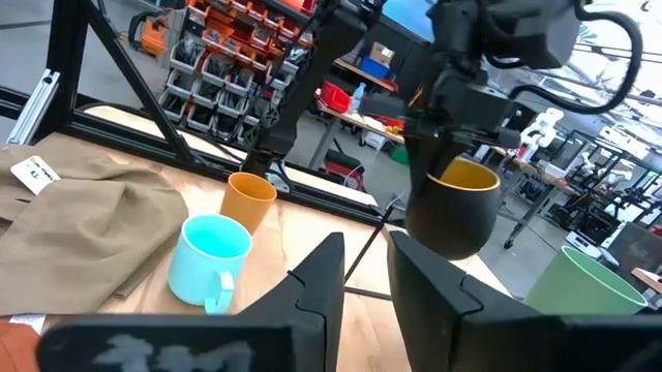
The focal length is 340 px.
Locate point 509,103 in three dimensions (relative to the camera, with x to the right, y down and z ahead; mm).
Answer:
(171, -81, 319)

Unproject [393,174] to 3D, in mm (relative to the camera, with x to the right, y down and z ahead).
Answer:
(763, -167, 4159)

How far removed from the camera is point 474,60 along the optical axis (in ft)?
1.142

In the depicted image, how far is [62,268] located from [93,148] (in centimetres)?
29.5

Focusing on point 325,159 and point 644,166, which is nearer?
point 325,159

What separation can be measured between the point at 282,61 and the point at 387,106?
6.227 ft

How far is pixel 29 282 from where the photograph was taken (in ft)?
1.123

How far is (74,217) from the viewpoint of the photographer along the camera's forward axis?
0.408 meters

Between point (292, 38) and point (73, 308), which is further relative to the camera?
point (292, 38)

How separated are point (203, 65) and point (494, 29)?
6.664 feet

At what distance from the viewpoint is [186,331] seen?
0.034m

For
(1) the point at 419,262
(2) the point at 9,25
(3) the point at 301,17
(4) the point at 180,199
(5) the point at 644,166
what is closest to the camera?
(1) the point at 419,262

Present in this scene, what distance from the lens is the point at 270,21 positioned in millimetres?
2015

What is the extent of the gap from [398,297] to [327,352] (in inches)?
1.28

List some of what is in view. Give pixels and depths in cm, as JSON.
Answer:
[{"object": "black mug", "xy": [453, 211], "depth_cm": 37.0}, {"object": "orange cup", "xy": [250, 202], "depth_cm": 49.9}, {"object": "blue mug", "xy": [210, 257], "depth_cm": 37.0}]

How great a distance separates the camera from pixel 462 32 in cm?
33.9

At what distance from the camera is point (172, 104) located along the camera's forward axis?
6.886 feet

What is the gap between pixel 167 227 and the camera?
45.6 centimetres
